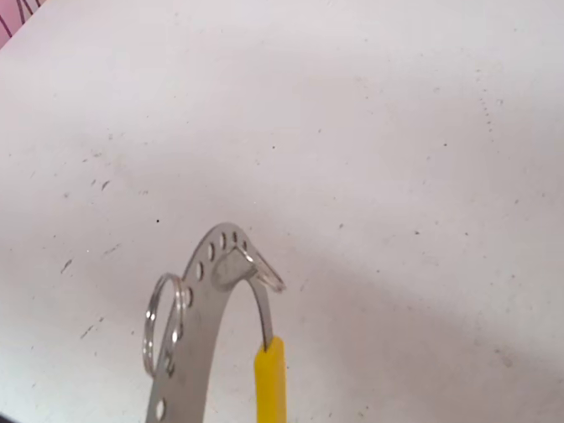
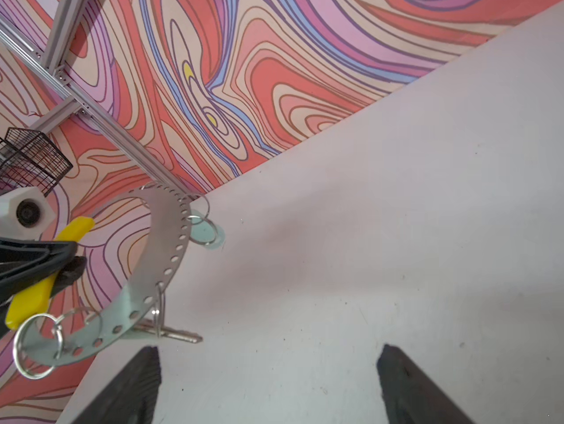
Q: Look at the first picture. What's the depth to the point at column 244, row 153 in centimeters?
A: About 36.5 centimeters.
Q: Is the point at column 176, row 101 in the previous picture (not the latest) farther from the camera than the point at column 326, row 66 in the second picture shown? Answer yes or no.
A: No.
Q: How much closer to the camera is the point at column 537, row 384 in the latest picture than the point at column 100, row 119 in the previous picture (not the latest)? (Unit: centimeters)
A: 27.1 centimeters.
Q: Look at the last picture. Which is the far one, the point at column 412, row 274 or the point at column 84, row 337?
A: The point at column 412, row 274.
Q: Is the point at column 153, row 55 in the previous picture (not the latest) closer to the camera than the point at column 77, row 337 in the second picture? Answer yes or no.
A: No.
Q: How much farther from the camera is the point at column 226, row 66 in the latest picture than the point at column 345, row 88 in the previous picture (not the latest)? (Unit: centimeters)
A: 18.6 centimeters.
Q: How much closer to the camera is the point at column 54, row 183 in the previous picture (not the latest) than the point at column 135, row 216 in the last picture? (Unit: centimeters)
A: 35.4 centimeters.
